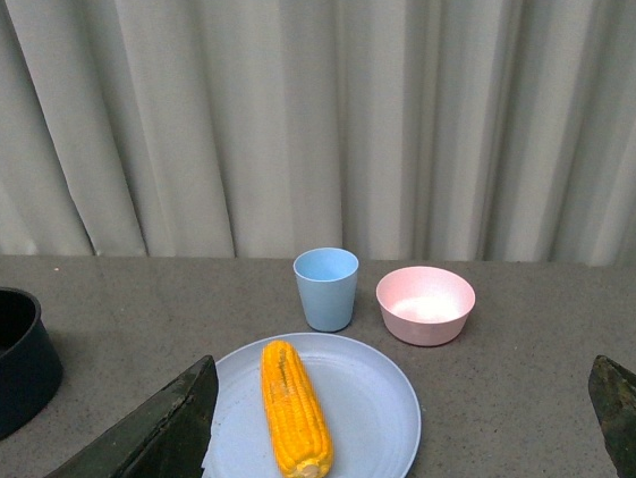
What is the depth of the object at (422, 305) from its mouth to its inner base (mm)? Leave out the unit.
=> 43
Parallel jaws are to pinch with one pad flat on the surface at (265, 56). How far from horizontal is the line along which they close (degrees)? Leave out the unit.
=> 4
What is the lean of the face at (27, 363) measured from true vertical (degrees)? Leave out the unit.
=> 4
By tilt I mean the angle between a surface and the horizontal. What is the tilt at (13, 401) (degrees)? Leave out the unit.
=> 82
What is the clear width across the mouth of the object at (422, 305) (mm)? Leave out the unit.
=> 116
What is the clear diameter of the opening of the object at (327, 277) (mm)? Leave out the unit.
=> 73
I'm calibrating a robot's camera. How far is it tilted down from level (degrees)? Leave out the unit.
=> 27
